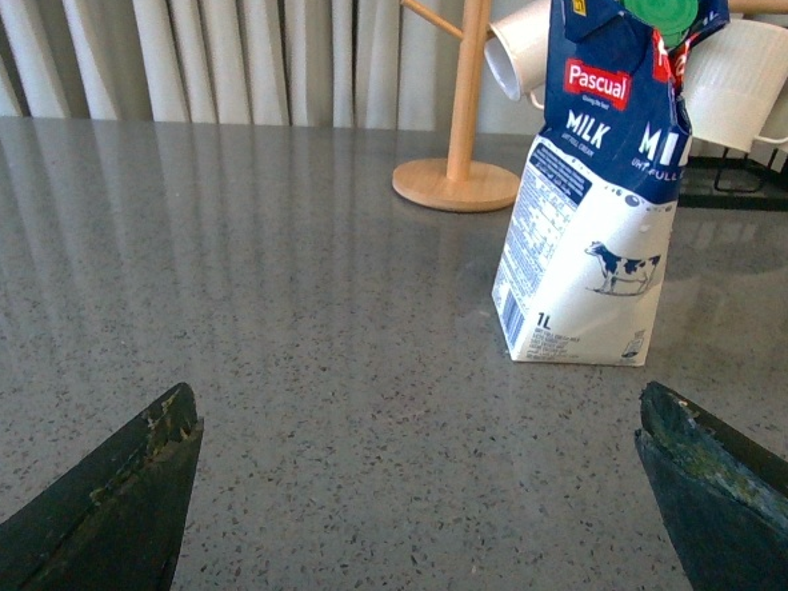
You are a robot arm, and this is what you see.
(1) On which side, left or right, of the fingers is the wooden mug tree at [463, 184]?
Solution: right
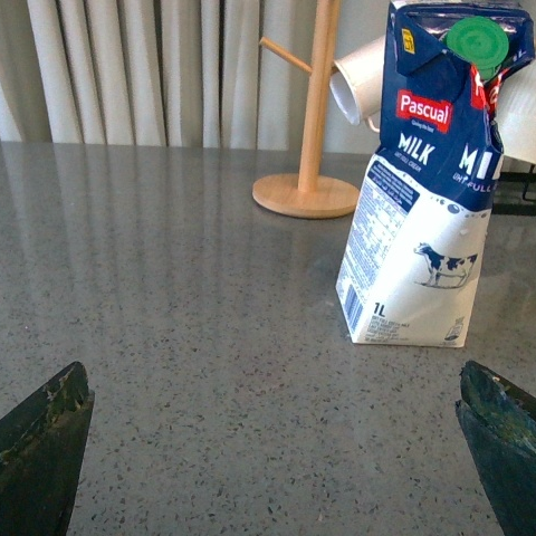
(2) On which side, left or right, of the fingers is the wooden mug tree at [305, 194]?
Solution: right
